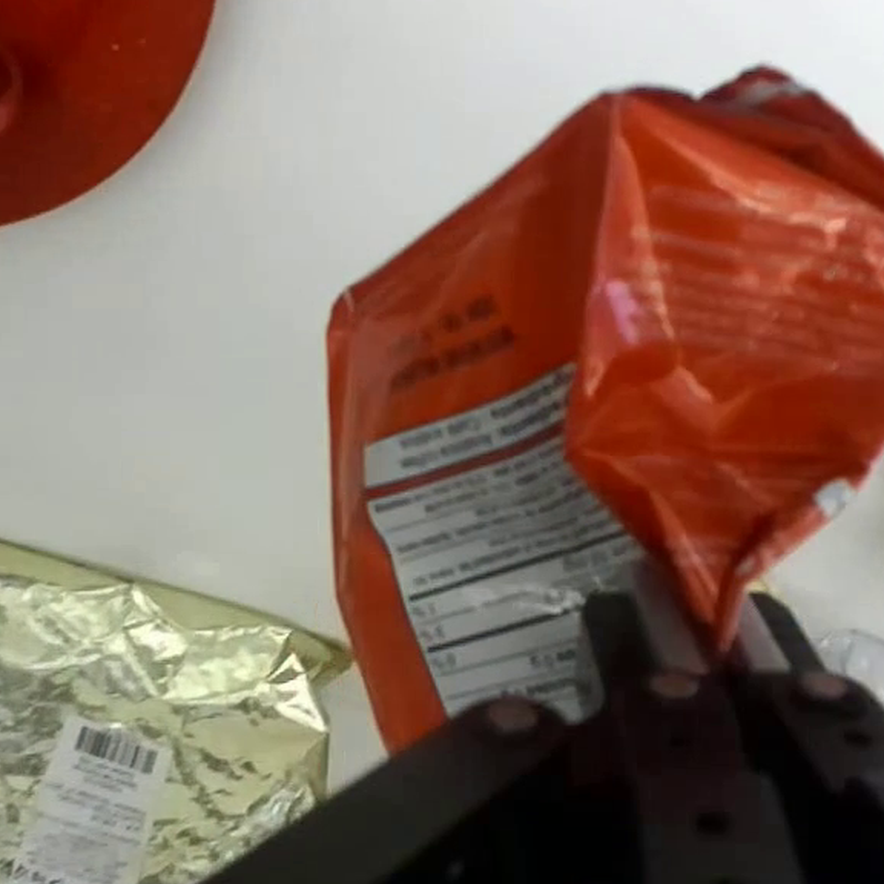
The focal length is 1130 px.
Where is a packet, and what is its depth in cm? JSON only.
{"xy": [639, 353], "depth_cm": 13.4}
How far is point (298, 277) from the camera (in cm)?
47.0
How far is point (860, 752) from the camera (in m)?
0.117
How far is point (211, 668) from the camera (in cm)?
61.2
